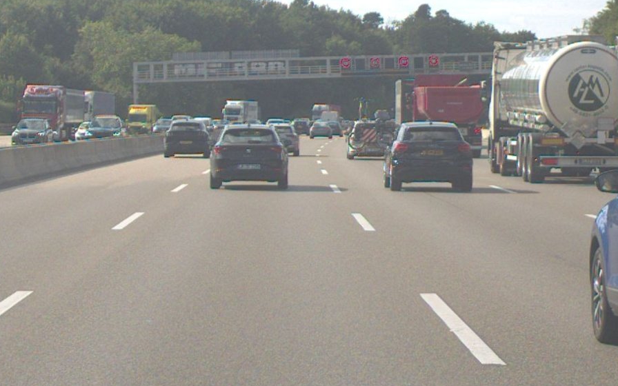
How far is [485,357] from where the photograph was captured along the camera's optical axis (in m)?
15.3

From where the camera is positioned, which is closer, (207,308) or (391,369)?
(391,369)

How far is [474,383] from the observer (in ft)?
45.2

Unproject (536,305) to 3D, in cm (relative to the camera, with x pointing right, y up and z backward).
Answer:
(187, -92, -1944)

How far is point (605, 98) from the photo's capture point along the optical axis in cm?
5605

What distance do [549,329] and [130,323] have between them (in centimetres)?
311

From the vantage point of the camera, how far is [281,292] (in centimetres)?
2081

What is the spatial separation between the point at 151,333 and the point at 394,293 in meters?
4.49

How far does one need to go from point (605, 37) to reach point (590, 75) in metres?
1.19

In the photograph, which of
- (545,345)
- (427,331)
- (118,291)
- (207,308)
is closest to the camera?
(545,345)

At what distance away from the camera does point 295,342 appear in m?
16.2

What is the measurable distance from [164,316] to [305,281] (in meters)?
3.98

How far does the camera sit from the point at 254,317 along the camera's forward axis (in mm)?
18243

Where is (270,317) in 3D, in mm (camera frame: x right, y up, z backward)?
(-292, -951, -18149)

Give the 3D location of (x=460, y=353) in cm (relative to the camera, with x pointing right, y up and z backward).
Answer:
(99, -104, -1541)

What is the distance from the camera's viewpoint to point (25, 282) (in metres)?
21.8

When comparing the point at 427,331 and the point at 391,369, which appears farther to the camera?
the point at 427,331

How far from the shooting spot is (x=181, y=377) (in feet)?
45.8

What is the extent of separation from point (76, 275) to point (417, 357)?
322 inches

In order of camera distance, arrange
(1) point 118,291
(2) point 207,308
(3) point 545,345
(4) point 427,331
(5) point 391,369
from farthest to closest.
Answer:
(1) point 118,291, (2) point 207,308, (4) point 427,331, (3) point 545,345, (5) point 391,369

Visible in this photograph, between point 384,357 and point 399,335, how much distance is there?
1424 millimetres

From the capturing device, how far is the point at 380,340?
1650cm

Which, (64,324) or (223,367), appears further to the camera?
(64,324)
